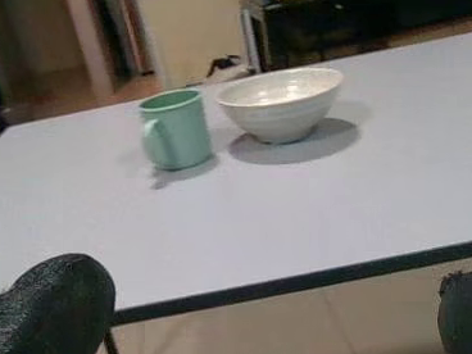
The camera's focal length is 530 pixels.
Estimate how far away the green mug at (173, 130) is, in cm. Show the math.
Physical size ≈ 7.3 cm
Edge pixels: (143, 137), (205, 123)
Apparent size = √((205 - 143)² + (137 - 123)²) = 64 px
Depth = focal length × physical size / apparent size = 530 × 7.3 / 64 = 60.5 cm
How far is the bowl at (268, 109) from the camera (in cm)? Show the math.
Physical size ≈ 11.8 cm
Edge pixels: (229, 116), (334, 98)
Apparent size = √((334 - 229)² + (116 - 98)²) = 107 px
Depth = focal length × physical size / apparent size = 530 × 11.8 / 107 = 58.4 cm
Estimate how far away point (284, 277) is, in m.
0.374
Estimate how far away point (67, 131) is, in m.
0.856
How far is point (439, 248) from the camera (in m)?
0.364
